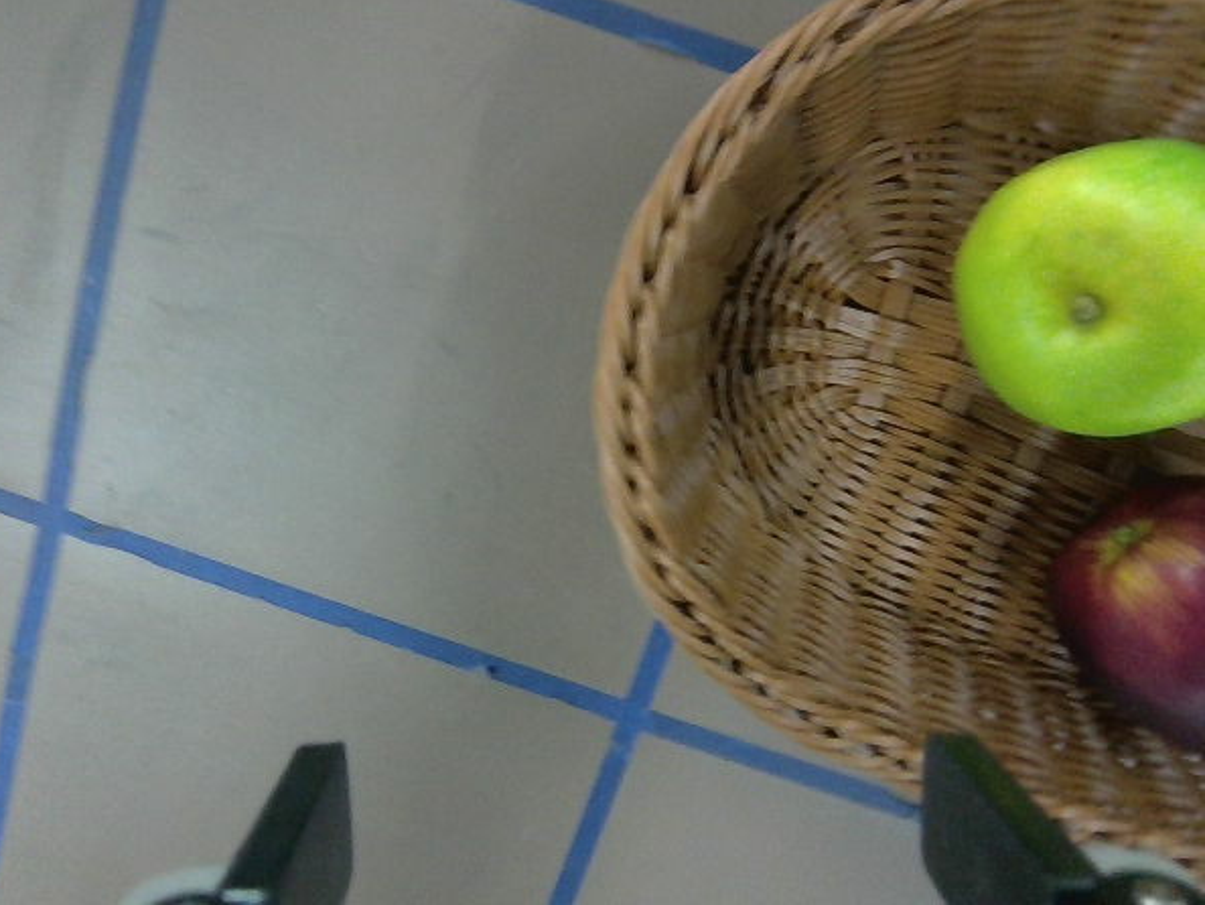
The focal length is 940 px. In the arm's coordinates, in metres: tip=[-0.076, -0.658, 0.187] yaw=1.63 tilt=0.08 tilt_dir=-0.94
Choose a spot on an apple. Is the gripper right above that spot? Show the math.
Apple: at (1080, 256)
Going straight down, the gripper lands at: (627, 556)
Error right in the image ≈ 0.117 m
Error up in the image ≈ 0.082 m
Image right, in the arm's axes = (cos(yaw), sin(yaw)) = (cos(1.63), sin(1.63)) = (-0.059, 0.998)
Image up, in the arm's axes = (-sin(yaw), cos(yaw)) = (-0.998, -0.059)
Move = error right * image right + error up * image up = 0.117 * (-0.059, 0.998) + 0.082 * (-0.998, -0.059) = (-0.089, 0.112) m
Target = tip + move = (-0.076, -0.658) + (-0.089, 0.112) = (-0.165, -0.546) m
Length of the move = sqrt((-0.089)^2 + 0.112^2) = 0.143 m
Lined up (within 0.02 m)? 0.143 >= 0.02, so no
